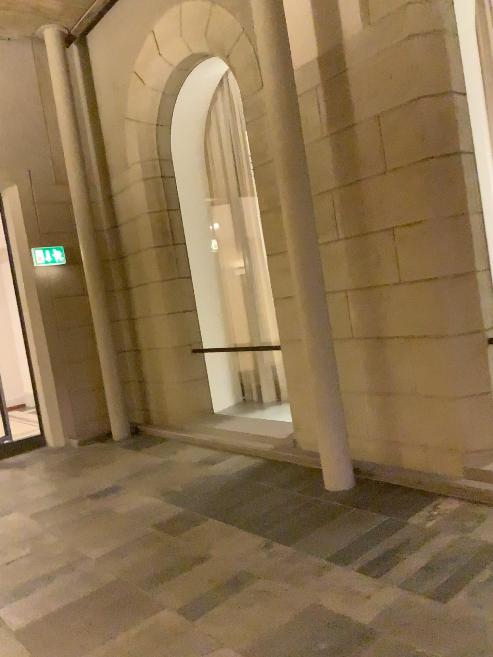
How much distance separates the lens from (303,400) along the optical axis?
4.74 metres

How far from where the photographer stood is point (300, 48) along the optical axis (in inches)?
163

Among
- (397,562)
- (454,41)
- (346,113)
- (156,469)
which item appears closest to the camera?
(397,562)

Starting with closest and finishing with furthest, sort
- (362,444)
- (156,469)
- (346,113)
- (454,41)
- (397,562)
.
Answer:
(397,562)
(454,41)
(346,113)
(362,444)
(156,469)

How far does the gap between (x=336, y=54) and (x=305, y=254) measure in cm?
152

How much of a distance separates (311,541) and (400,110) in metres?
2.80

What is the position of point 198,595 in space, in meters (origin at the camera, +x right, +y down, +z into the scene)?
(-0.24, 1.37, 2.74)

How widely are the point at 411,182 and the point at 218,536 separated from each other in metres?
2.61

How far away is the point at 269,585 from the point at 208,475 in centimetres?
187

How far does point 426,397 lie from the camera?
3848 millimetres

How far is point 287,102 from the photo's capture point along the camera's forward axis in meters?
3.71

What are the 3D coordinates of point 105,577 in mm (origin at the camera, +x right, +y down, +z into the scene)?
(-786, 1438, 3072)

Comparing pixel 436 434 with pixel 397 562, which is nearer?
pixel 397 562

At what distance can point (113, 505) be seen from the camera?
165 inches

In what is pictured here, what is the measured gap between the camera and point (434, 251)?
12.0 ft

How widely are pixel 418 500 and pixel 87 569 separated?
2.06m

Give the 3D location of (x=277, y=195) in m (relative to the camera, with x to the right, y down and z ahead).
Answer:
(0.26, -1.04, 4.50)

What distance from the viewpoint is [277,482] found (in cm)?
414

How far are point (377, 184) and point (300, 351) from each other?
151 cm

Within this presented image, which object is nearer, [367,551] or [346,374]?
[367,551]

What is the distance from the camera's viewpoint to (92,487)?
4676 millimetres

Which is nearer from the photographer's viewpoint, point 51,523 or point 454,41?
point 454,41

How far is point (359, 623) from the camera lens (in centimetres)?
232
